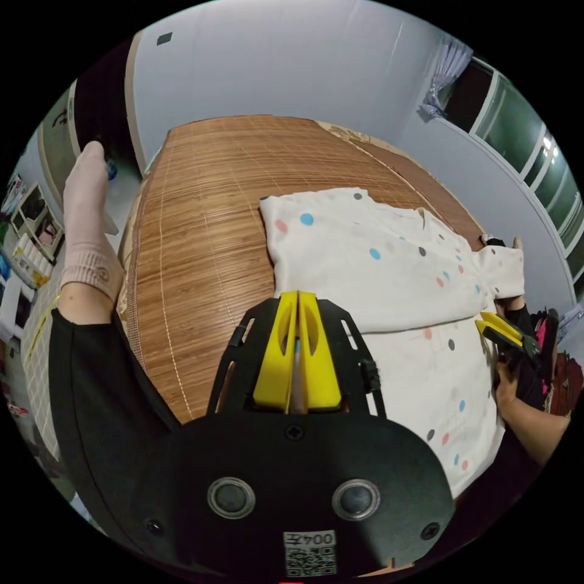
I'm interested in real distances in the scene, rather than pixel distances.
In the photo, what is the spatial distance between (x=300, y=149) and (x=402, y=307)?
2.130 ft

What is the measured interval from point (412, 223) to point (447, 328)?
0.305 metres

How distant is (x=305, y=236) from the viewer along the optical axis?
0.865ft

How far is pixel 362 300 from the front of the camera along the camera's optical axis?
0.235 meters

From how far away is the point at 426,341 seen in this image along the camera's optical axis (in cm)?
23.5

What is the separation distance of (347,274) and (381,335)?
10.2 centimetres

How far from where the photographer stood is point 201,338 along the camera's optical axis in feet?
0.607

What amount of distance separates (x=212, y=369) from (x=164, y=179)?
0.471m

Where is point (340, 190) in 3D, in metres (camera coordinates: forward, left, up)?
(0.362, -0.114, 0.241)

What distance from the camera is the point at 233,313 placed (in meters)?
0.207

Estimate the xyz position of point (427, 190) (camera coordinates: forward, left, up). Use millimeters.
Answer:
(657, -718, 548)

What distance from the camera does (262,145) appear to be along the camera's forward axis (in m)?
0.503

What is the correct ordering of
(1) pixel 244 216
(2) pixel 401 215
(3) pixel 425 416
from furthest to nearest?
1. (2) pixel 401 215
2. (1) pixel 244 216
3. (3) pixel 425 416

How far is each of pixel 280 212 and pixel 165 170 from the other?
0.413m

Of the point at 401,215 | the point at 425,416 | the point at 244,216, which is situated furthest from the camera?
the point at 401,215

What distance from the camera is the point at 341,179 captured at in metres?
0.438

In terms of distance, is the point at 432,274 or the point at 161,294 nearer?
the point at 161,294

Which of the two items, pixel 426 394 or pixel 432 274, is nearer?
pixel 426 394

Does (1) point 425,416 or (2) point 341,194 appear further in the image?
(2) point 341,194

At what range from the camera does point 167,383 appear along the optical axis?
152 millimetres

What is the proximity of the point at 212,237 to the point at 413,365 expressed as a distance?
0.375 m

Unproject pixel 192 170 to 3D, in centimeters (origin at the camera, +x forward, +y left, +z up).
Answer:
(34.9, 26.6, 32.7)

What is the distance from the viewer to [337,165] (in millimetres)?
499
